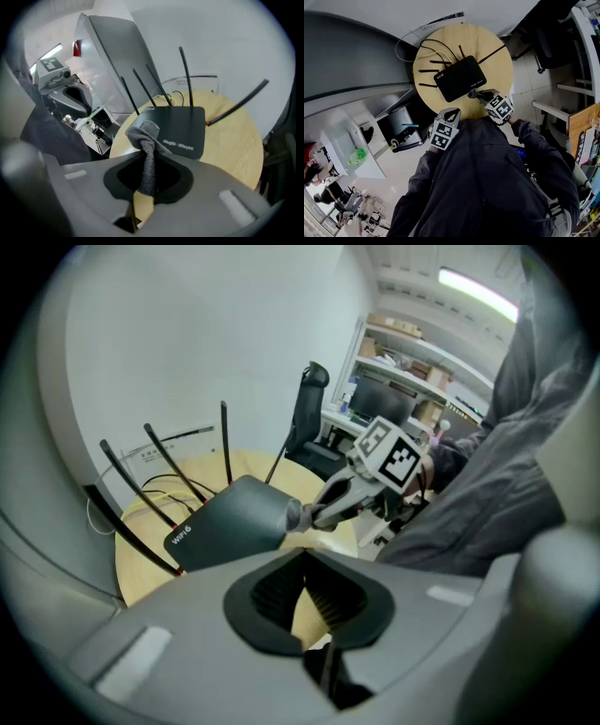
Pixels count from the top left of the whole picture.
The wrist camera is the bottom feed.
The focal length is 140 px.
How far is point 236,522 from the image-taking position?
0.251 m

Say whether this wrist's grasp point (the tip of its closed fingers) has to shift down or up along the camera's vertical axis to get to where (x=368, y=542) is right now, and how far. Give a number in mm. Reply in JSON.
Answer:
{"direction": "down", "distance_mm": 417}

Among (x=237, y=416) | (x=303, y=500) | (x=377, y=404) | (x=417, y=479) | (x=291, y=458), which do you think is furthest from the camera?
(x=377, y=404)

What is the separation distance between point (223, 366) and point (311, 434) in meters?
0.877

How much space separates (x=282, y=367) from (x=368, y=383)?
1049 millimetres

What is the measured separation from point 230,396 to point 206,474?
0.979 feet

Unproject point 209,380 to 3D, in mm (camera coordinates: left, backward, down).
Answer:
(294, -348, -331)

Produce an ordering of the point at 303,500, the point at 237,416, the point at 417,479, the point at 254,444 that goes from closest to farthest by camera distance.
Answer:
the point at 417,479
the point at 303,500
the point at 237,416
the point at 254,444

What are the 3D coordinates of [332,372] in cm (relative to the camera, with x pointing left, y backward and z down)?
(-31.6, -121.0, -113.7)

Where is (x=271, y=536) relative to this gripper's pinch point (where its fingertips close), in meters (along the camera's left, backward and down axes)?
(0.063, -0.141, 0.045)

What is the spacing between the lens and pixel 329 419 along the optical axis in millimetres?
1245

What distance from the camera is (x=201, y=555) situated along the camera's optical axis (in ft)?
0.611

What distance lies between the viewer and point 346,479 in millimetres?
235

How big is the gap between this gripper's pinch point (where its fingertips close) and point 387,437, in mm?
151

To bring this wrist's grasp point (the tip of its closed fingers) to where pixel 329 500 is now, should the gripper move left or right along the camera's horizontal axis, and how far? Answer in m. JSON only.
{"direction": "right", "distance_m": 0.043}

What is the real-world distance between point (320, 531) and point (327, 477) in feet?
2.276

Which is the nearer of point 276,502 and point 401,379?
point 276,502

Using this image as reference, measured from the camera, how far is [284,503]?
0.319 metres

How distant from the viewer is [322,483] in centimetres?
48.5

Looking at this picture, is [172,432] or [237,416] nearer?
[172,432]

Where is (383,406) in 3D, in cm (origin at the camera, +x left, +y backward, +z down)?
(-82.3, -119.6, -76.6)

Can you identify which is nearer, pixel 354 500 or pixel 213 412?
pixel 354 500

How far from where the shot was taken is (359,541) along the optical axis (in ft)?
3.668

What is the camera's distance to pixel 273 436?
0.769 m

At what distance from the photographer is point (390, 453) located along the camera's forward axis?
0.149 m

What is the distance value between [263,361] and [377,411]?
1239 millimetres

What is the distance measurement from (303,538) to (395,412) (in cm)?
151.5
